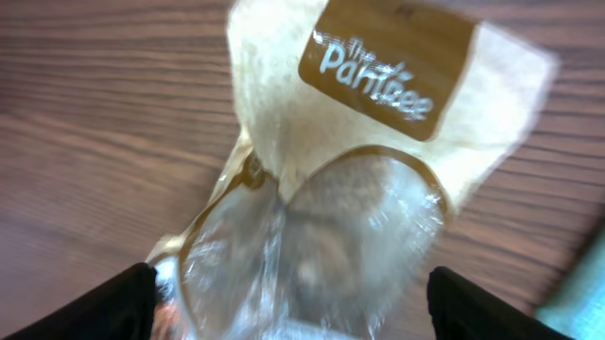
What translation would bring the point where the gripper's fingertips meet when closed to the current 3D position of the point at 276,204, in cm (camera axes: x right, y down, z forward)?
(-1.1, -1.8, 4.9)

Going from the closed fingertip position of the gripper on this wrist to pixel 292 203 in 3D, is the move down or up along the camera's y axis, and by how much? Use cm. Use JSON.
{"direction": "up", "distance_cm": 1.9}

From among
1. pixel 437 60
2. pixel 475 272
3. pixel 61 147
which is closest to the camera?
pixel 437 60

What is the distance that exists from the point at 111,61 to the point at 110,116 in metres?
0.033

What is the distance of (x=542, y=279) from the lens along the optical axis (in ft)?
0.535

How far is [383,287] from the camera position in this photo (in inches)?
5.96

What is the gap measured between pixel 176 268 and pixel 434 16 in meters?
0.177

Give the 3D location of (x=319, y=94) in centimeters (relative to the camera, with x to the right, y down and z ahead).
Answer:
(0.9, -3.2, 13.3)

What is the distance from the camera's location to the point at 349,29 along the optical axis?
13.4cm

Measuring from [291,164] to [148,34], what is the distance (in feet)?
0.401

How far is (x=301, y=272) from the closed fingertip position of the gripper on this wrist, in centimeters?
5.2

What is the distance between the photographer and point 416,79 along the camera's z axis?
13.6 centimetres

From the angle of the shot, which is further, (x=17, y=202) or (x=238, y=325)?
(x=17, y=202)

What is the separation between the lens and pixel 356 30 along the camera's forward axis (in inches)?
5.29

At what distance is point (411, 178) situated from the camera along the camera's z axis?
0.145 metres

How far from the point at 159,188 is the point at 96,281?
0.082 metres

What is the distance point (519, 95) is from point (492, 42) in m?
0.029

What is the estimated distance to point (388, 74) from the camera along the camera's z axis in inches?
5.30

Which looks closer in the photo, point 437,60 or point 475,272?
point 437,60

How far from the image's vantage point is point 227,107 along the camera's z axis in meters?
0.176

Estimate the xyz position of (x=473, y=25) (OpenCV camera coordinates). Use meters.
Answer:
(0.084, -0.070, 0.148)

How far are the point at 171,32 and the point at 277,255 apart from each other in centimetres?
13.8

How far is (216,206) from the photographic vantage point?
15.8 centimetres

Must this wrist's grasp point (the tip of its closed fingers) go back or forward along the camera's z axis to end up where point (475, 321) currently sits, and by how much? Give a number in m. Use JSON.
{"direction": "back", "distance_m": 0.024}

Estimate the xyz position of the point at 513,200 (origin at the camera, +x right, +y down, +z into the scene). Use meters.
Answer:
(0.113, 0.017, 0.160)

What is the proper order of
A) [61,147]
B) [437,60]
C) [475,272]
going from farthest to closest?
[61,147]
[475,272]
[437,60]
